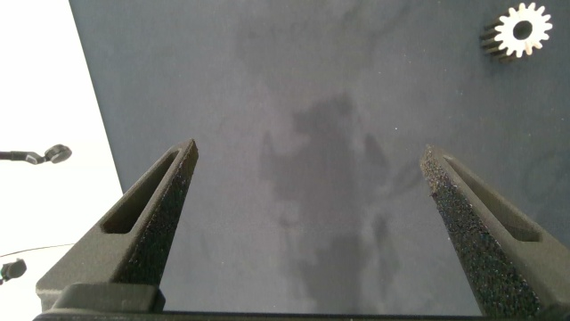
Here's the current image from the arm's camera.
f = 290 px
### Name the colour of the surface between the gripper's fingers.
Dark grey

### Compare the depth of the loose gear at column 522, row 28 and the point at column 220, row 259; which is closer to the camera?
the loose gear at column 522, row 28

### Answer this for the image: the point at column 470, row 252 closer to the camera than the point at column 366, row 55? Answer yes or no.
yes

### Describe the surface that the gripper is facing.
It is a flat, dark grey surface with darker smudges or stains, next to a white area on the left.

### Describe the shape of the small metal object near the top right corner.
Round with teeth and a central hole

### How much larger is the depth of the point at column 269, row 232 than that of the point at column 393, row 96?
4.9 cm

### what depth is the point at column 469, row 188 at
9.7 cm

